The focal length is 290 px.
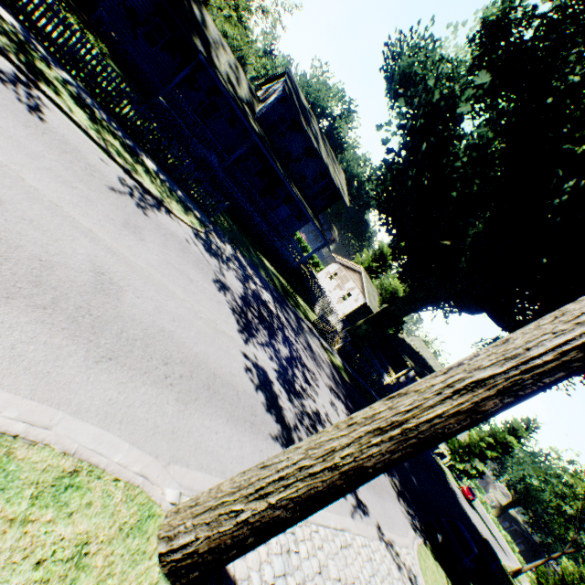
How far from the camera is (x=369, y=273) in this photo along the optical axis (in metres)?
49.2

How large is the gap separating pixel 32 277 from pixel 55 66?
962cm

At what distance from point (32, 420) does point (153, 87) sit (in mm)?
28566

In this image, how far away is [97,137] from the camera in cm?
912

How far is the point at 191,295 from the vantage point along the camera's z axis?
8.46 m

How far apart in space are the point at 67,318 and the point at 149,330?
1607mm

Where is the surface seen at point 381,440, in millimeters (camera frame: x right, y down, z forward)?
(957, 1585, 3141)

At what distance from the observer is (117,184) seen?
28.5 feet

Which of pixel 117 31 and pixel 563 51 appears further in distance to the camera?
pixel 117 31

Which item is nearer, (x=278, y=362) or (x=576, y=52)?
(x=278, y=362)

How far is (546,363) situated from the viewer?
2.91 metres

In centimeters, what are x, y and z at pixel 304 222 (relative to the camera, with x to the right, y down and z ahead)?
(123, -698, 2920)

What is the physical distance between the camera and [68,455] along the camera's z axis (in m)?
3.42

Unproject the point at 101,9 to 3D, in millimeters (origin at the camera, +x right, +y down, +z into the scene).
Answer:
(-11504, -17077, 17656)

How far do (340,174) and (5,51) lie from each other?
2689cm

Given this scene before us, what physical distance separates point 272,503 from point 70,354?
11.6ft

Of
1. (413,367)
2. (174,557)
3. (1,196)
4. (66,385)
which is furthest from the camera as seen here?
(413,367)

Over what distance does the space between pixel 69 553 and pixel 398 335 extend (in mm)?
46413

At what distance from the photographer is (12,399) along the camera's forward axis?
3.38 metres

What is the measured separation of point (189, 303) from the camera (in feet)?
26.7

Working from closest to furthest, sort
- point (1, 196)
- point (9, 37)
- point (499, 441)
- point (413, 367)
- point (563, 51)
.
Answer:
point (1, 196), point (9, 37), point (563, 51), point (413, 367), point (499, 441)

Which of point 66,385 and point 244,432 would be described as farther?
point 244,432

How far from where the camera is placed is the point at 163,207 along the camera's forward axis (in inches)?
419
